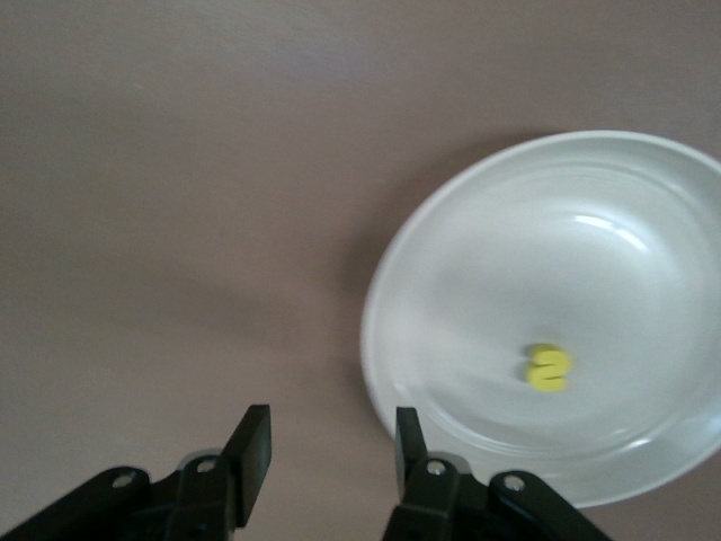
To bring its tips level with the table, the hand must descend 3 in.
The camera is 9 in above the table.
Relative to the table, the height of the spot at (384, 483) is 0 in.
